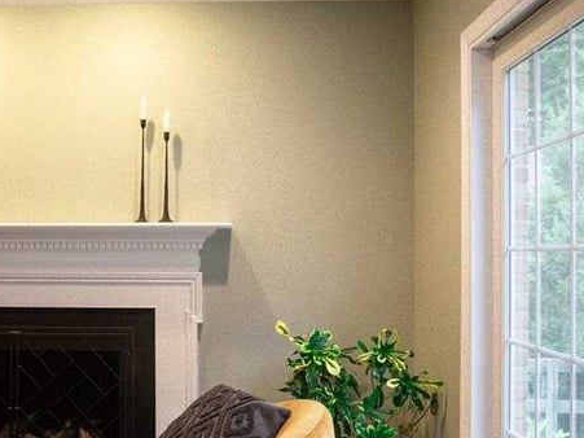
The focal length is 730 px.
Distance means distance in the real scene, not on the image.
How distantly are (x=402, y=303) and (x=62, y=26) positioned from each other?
2106mm

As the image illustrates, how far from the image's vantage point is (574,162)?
2.24 m

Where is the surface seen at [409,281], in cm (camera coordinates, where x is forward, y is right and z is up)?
(359, 54, -31)

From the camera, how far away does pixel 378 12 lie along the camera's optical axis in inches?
144

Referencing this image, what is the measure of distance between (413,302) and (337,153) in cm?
79

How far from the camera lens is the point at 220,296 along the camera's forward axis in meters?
3.50

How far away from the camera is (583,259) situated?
2155 millimetres

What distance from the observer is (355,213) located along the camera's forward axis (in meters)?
3.58

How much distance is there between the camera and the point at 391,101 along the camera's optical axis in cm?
363

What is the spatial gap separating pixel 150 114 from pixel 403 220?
1.31 meters

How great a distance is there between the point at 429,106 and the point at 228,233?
106 centimetres

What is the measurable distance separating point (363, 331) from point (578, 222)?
4.99ft

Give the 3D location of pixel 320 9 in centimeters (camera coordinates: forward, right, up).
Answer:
(362, 11, 98)

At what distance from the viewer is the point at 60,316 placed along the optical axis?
3338 millimetres

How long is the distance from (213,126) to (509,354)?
1.71m

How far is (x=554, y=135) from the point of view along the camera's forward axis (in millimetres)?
2372

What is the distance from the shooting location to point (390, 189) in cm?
361

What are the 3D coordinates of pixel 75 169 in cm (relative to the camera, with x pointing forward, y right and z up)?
(348, -106, 24)
